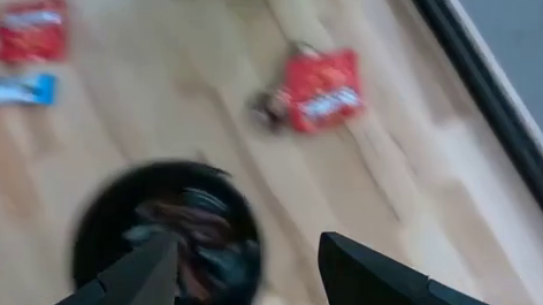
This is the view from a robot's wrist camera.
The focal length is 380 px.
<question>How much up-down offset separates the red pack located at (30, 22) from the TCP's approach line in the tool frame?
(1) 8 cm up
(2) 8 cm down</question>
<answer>1</answer>
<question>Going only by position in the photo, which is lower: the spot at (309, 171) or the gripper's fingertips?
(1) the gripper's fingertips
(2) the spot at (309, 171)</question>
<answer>1</answer>
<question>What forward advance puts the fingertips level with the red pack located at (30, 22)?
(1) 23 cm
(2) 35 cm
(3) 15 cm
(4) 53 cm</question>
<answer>2</answer>
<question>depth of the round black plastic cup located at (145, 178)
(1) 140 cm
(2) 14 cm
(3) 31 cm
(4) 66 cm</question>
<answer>3</answer>
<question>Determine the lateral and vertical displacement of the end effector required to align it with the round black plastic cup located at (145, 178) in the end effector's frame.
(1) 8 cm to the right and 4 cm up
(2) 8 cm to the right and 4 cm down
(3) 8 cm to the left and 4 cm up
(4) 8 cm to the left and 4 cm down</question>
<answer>4</answer>
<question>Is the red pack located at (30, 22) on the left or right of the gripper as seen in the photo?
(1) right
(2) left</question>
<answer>2</answer>
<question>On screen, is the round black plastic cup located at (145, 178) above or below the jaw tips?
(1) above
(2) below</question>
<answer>1</answer>
